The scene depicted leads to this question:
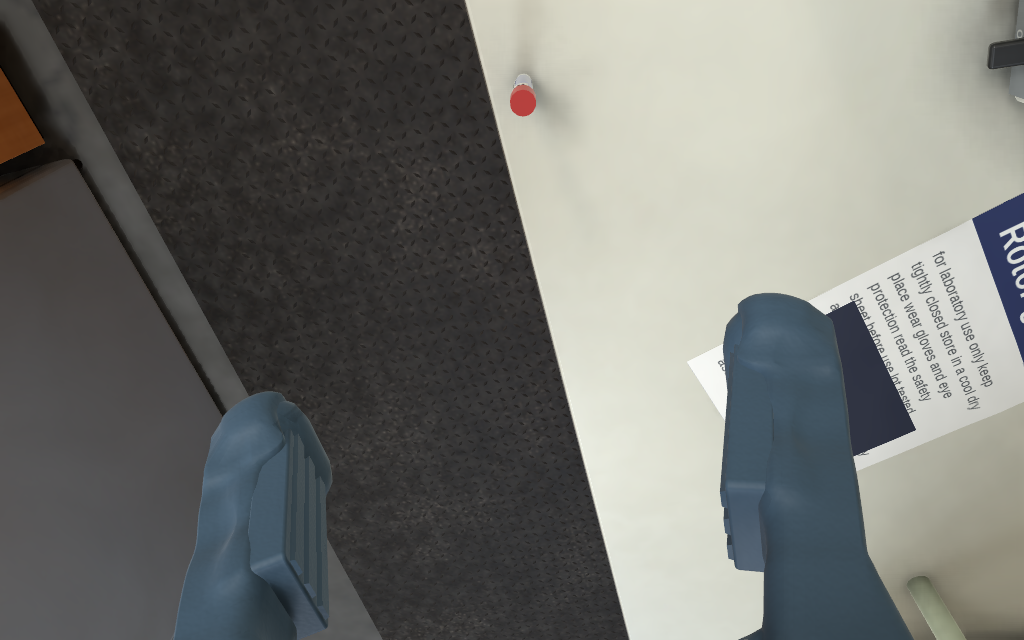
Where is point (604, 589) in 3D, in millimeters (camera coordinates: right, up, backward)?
(293, -855, -2154)

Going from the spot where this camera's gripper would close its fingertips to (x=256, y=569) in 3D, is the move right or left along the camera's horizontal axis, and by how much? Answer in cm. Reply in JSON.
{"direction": "left", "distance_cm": 3.4}

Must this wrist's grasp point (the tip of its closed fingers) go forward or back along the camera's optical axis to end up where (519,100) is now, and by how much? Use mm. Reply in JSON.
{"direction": "forward", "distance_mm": 190}

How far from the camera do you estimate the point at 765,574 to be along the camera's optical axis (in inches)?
2.90

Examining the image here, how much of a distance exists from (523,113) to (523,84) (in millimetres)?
17

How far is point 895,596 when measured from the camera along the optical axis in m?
0.550

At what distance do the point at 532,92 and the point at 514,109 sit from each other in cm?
1.1

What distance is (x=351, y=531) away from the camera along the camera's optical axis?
2.043 m

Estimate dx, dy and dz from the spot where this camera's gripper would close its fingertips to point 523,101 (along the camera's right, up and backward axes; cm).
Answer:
(0.5, 11.3, -19.0)

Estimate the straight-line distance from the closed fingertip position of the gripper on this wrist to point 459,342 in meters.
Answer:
1.577

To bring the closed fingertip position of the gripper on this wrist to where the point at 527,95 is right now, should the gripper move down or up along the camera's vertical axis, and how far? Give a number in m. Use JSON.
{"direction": "up", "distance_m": 0.116}

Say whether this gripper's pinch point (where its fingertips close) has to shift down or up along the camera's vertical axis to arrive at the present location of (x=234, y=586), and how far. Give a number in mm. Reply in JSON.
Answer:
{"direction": "down", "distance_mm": 21}

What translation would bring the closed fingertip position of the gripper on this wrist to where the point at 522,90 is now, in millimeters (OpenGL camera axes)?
(4, 118, -187)

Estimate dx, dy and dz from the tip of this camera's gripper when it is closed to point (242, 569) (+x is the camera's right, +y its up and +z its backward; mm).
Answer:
(-36, -20, 33)

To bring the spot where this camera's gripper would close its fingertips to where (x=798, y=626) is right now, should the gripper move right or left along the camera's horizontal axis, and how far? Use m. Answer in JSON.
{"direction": "right", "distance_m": 0.027}

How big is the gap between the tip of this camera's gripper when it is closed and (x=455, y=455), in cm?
180.3

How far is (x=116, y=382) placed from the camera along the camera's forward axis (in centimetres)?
143.7

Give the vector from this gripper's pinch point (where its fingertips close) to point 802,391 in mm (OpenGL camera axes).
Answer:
(39, 3, 30)

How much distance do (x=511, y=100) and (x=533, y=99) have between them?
0.010 meters

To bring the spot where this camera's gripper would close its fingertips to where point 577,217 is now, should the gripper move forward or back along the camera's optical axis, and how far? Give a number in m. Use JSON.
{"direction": "forward", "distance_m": 0.267}
